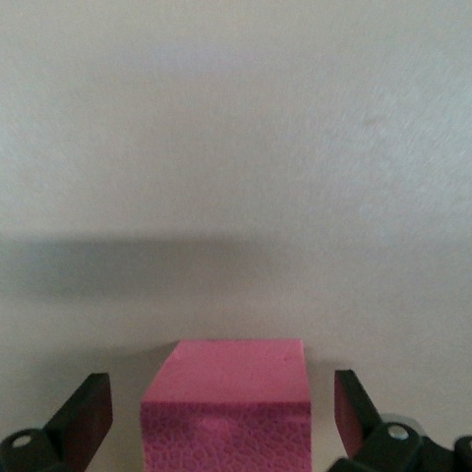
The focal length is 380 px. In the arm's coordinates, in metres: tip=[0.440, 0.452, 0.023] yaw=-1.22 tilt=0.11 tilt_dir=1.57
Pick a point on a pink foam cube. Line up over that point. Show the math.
Pink foam cube: pixel (228, 407)
Going straight down, the gripper lands at: (224, 376)
Error right in the image ~ 0.007 m
Error up in the image ~ 0.006 m (as if seen from straight overhead; perspective puts the point's pixel below the landing spot)
Image right, in the arm's axes = (cos(yaw), sin(yaw)) = (cos(-1.22), sin(-1.22)) = (0.344, -0.939)
Image up, in the arm's axes = (-sin(yaw), cos(yaw)) = (0.939, 0.344)
Move = error right * image right + error up * image up = 0.007 * (0.344, -0.939) + 0.006 * (0.939, 0.344) = (0.008, -0.005) m
Goal = tip + move = (0.440, 0.452) + (0.008, -0.005) = (0.448, 0.447) m
Distance to move = sqrt(0.008**2 + (-0.005)**2) = 0.009 m
Lined up to begin with (within 0.02 m)? 0.009 < 0.02, so yes
